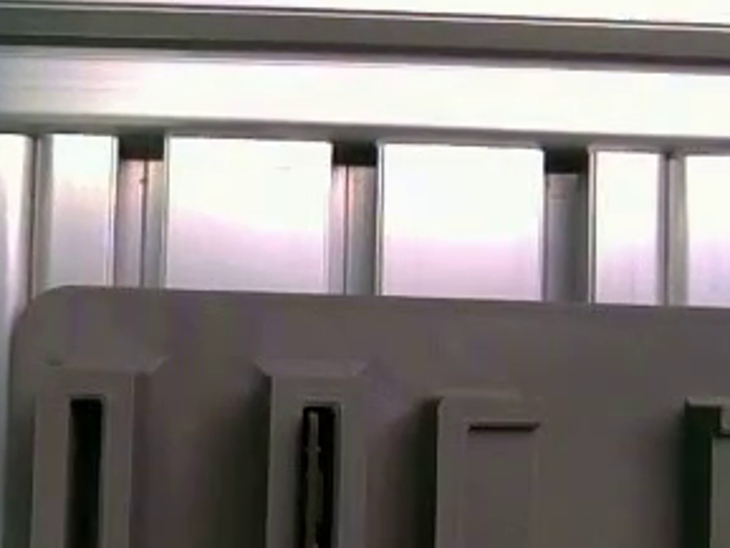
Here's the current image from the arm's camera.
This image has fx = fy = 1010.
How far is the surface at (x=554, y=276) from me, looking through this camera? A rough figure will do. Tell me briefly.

194 mm, roughly.

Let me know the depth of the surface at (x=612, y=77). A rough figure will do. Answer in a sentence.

The surface at (x=612, y=77) sits about 198 mm away.

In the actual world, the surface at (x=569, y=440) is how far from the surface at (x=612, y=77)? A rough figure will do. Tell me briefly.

Close to 69 mm.

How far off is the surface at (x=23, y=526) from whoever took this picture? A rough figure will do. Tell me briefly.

Roughly 170 mm from the viewpoint.

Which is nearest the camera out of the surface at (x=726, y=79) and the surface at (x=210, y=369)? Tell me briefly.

Looks like the surface at (x=210, y=369).

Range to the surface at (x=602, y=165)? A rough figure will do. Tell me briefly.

196 mm.

